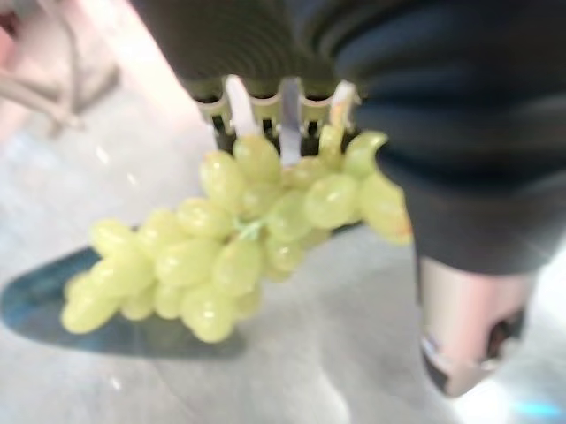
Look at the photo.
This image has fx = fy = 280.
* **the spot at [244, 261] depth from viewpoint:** 5.1 in
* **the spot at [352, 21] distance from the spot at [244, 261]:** 4.0 in
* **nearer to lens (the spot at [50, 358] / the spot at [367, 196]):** The spot at [367, 196]
